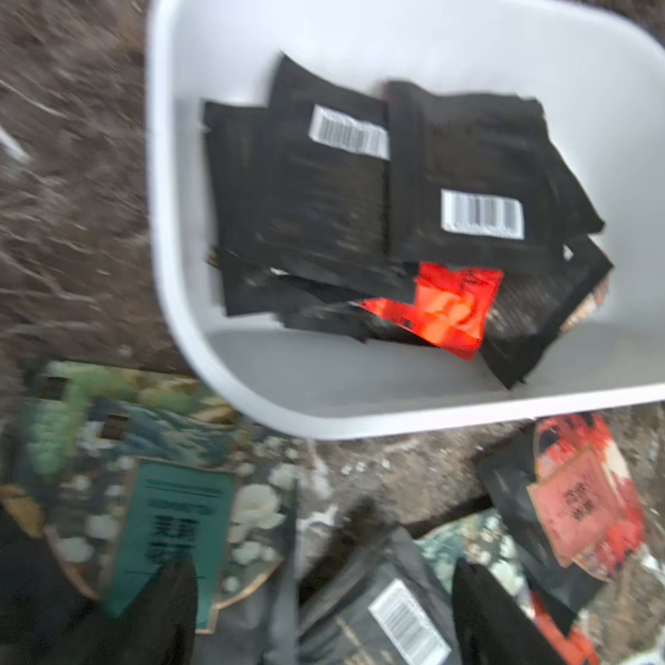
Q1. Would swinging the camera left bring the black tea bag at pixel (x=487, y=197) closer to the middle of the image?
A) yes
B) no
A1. B

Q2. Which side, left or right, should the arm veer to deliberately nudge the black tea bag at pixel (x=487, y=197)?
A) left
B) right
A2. B

